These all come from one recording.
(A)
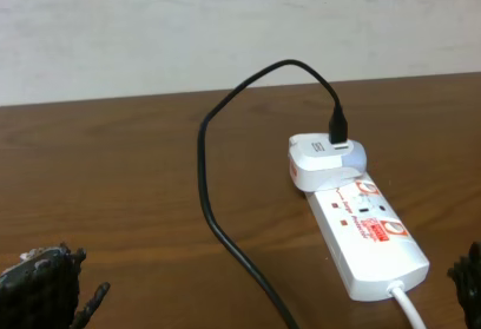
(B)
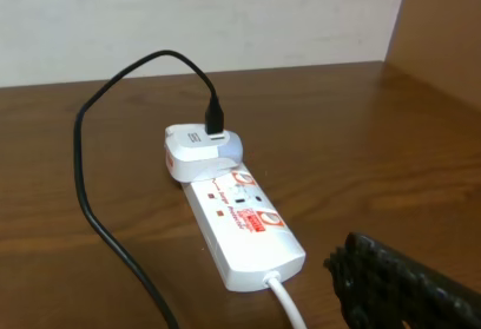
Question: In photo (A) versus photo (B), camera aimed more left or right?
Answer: left

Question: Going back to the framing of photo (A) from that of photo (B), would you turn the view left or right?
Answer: left

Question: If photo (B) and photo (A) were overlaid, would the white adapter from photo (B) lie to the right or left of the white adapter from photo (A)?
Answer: left

